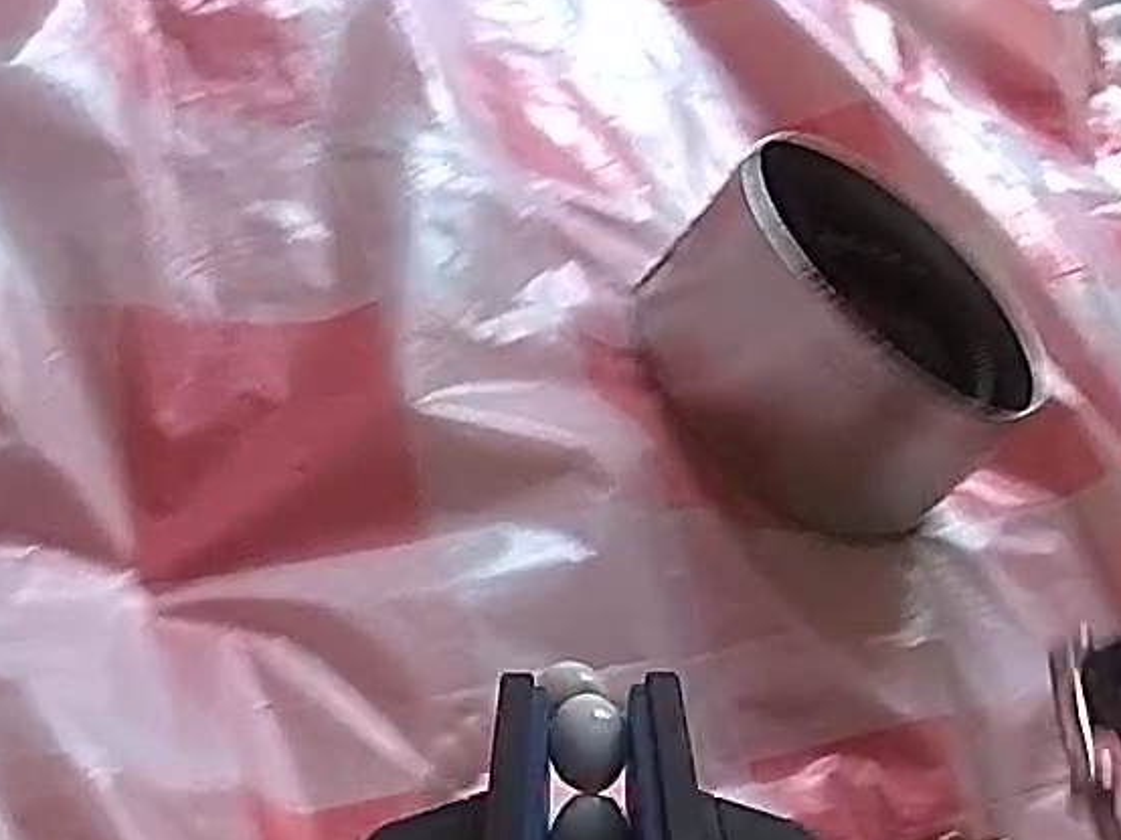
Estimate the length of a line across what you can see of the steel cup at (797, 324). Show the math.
Physical size ≈ 9.0 cm
Edge pixels: (689, 226), (966, 478)
Size in pixels = √((966 − 689)² + (478 − 226)²) = 374 px
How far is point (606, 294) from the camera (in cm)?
31.0
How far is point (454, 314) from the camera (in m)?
0.265
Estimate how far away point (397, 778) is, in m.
0.196
